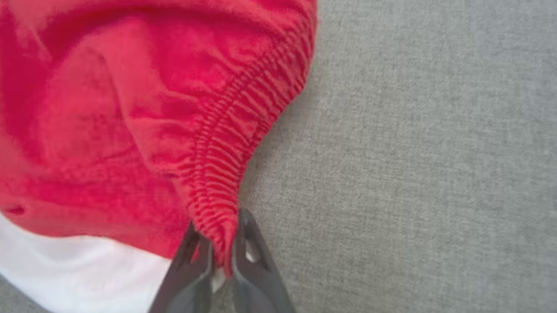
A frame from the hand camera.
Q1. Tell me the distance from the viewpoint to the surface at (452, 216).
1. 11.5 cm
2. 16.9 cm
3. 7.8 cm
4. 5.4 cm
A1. 1.

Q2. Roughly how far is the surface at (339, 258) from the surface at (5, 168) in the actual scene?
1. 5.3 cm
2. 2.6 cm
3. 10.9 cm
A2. 3.

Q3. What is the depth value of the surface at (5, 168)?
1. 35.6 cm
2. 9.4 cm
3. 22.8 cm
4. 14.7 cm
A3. 2.

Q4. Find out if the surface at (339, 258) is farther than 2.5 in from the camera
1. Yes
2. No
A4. 1.

